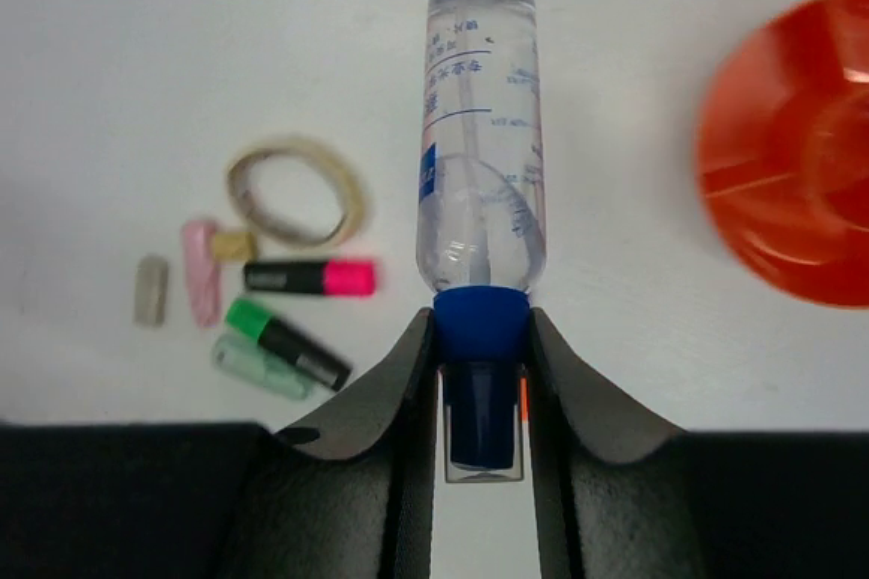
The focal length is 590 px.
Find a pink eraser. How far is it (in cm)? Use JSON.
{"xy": [198, 231], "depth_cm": 44.8}
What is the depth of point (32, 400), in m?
0.531
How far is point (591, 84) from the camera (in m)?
0.376
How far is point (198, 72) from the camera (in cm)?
43.8
